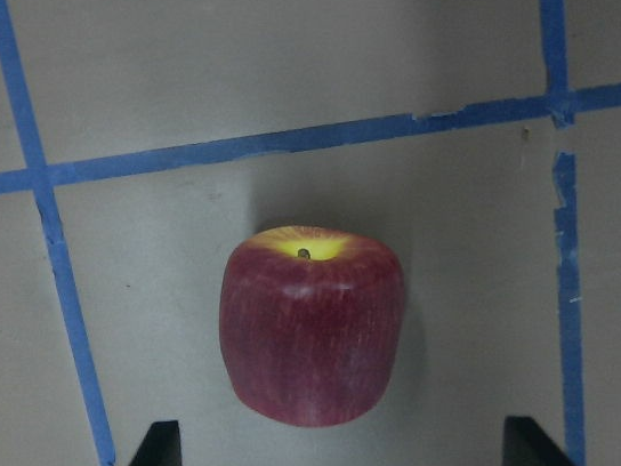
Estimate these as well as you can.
The range from the camera to the surface at (151, 160) is 24.6 cm.
From the lens, the surface at (613, 9) is about 22.6 cm away.
From the lens, the surface at (184, 143) is about 24.4 cm away.
